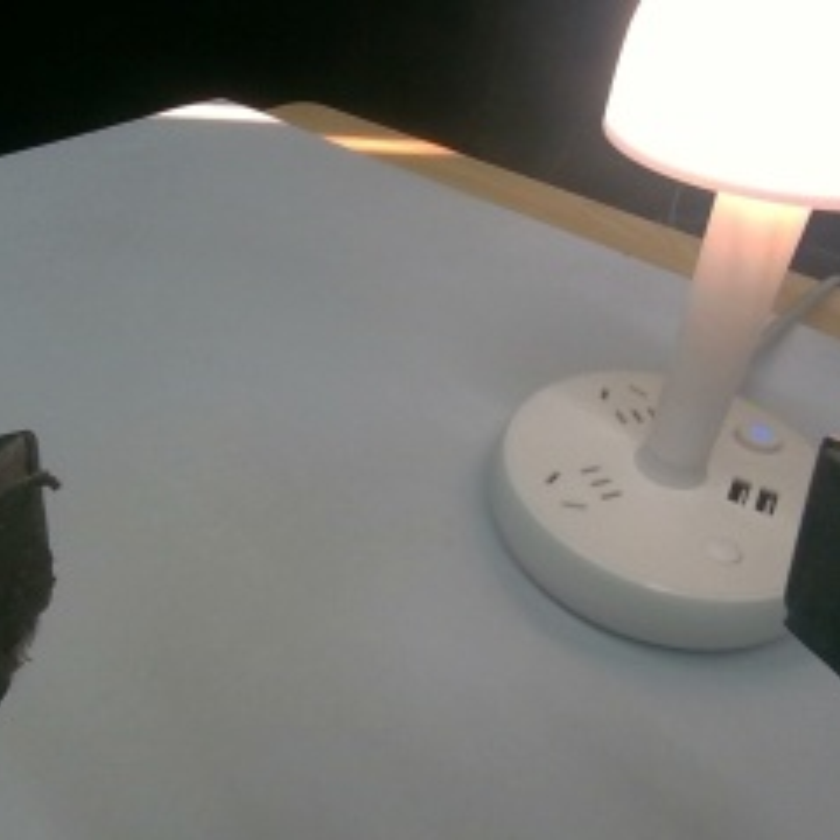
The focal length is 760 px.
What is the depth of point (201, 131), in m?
0.600
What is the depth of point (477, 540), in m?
0.275
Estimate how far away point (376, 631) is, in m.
0.245
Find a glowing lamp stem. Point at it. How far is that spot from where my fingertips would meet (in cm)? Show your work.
Where the fingertips would meet: pixel (398, 463), depth ≈ 11.2 cm
Glowing lamp stem: pixel (754, 232), depth ≈ 19.8 cm
Ahead = object depth - fingertip depth = 19.8 - 11.2 = 8.6 cm
Right of the fingertips ≈ 10.0 cm
Down from the fingertips ≈ -5.5 cm
Total distance = √(ahead² + right² + down²) = √(8.6² + 10.0² + (-5.5)²) = 14.3 cm
